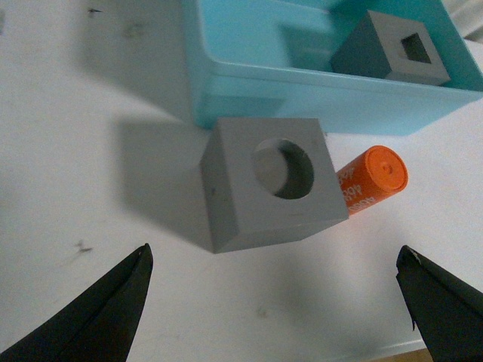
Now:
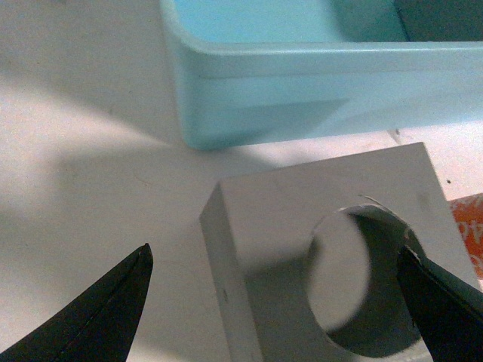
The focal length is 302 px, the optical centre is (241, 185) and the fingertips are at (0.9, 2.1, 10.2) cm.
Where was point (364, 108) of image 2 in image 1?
[296, 107]
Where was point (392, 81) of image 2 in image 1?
[311, 91]
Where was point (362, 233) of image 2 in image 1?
[285, 159]
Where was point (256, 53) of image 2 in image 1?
[241, 65]
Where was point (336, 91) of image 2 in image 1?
[280, 93]
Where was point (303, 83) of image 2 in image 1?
[263, 85]
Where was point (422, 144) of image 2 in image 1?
[317, 119]
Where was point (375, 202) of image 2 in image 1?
[290, 139]
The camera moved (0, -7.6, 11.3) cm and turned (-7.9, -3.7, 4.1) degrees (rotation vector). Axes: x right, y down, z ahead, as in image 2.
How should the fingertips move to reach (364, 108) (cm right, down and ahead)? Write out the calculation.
In image 1: (296, 107)
Lens distortion: small
Without the rotation = (296, 107) rotated by (7.9, 3.7, -4.1) degrees = (312, 54)
Disparity in y = 54 − 108 = -54 px
Pixels from centre = 54 − 185 = -131 px
Depth = (focal length × move down − pixels from centre × move ahead) ÷ disparity = (302 × (-7.6) − (-131) × 11.3) ÷ (-54) = (-2295.2 − (-1480.3)) ÷ (-54) = -814.9 ÷ (-54) = 15.1 cm
Right of the camera = (x − centre x) × depth ÷ focal length = (364 − 241) × 15.1 ÷ 302 = 6.1 cm
Down from the camera = (y − centre y) × depth ÷ focal length = (108 − 185) × 15.1 ÷ 302 = -3.9 cm
From the fingertips = (right, down, depth) − fingertips = (6.1, -3.9, 15.1) − (0.9, 2.1, 10.2) = (5.2, -6.0, 4.9) cm
If I closed now, would that point be between the fingertips? no
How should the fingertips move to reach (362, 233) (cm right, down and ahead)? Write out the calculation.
In image 1: (285, 159)
Lens distortion: small
Without the rotation = (285, 159) rotated by (7.9, 3.7, -4.1) degrees = (303, 112)
Disparity in y = 112 − 233 = -121 px
Pixels from centre = 112 − 185 = -73 px
Depth = (focal length × move down − pixels from centre × move ahead) ÷ disparity = (302 × (-7.6) − (-73) × 11.3) ÷ (-121) = (-2295.2 − (-824.9)) ÷ (-121) = -1470.3 ÷ (-121) = 12.2 cm
Right of the camera = (x − centre x) × depth ÷ focal length = (362 − 241) × 12.2 ÷ 302 = 4.9 cm
Down from the camera = (y − centre y) × depth ÷ focal length = (233 − 185) × 12.2 ÷ 302 = 1.9 cm
From the fingertips = (right, down, depth) − fingertips = (4.9, 1.9, 12.2) − (0.9, 2.1, 10.2) = (4.0, -0.2, 2.0) cm
If I closed now, would that point be between the fingertips? no
